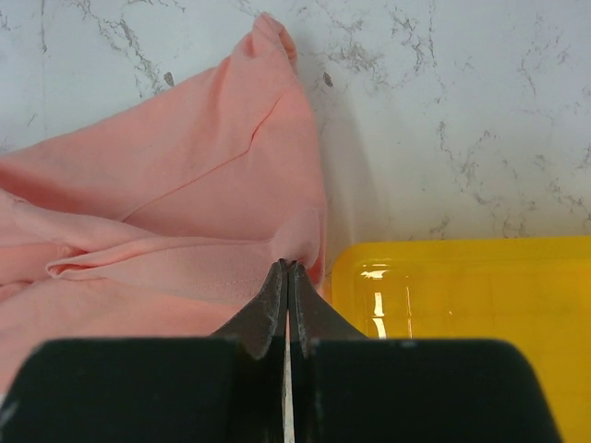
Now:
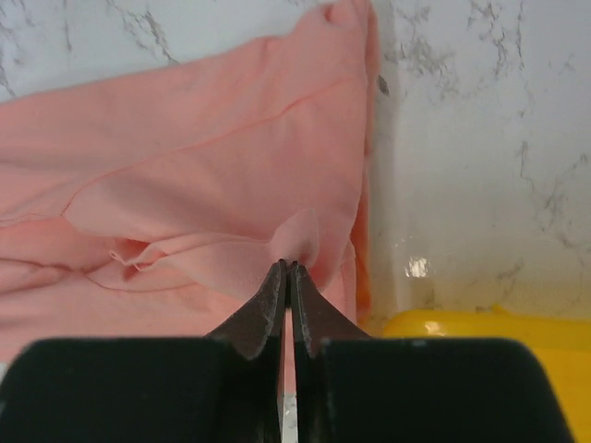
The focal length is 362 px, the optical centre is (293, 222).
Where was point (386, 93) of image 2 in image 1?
[331, 86]
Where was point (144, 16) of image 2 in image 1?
[119, 23]
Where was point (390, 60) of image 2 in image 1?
[332, 60]
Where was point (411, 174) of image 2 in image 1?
[354, 150]
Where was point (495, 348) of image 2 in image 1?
on the gripper
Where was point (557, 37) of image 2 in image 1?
[458, 44]
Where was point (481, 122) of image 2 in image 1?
[407, 107]
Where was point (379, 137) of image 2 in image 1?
[327, 120]
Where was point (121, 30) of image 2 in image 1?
[96, 34]
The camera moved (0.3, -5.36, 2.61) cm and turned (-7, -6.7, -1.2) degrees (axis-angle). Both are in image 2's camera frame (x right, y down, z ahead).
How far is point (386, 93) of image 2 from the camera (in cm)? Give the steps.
Match in image 1: (331, 86)
Lens distortion: small
Corrected for the turn = (331, 86) rotated by (7, 6.7, 1.2) degrees = (382, 31)
Parallax in y = 31 - 93 = -62 px
Pixels from centre = 31 - 222 = -191 px
Depth = (focal length * move down - pixels from centre * move ahead) / parallax = (362 * (-5.36) - (-191) * 2.61) / (-62) = (-1940.32 - (-498.51)) / (-62) = -1441.81 / (-62) = 23.3 cm
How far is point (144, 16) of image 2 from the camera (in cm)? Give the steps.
Match in image 1: (119, 23)
Lens distortion: small
Corrected for the turn = (119, 23) rotated by (7, 6.7, 1.2) degrees = (162, -31)
Parallax in y = -31 - 16 = -47 px
Pixels from centre = -31 - 222 = -253 px
Depth = (focal length * move down - pixels from centre * move ahead) / parallax = (362 * (-5.36) - (-253) * 2.61) / (-47) = (-1940.32 - (-660.33)) / (-47) = -1279.99 / (-47) = 27.2 cm
